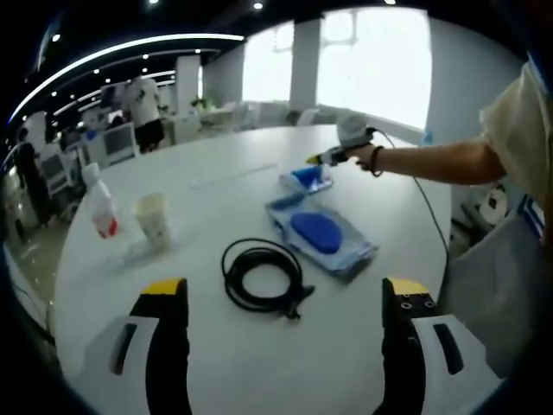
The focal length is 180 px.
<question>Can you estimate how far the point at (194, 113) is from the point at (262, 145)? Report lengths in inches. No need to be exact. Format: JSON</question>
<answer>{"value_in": 103}</answer>
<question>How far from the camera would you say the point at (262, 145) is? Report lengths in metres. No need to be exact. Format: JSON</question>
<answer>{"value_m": 0.81}</answer>
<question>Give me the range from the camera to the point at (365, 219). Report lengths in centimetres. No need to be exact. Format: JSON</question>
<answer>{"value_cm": 37}</answer>
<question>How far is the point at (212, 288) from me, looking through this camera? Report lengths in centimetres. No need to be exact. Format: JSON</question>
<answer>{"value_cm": 22}</answer>
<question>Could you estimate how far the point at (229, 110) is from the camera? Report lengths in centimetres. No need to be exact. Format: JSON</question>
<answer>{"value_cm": 276}</answer>
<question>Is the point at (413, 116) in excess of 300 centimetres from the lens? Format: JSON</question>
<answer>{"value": false}</answer>
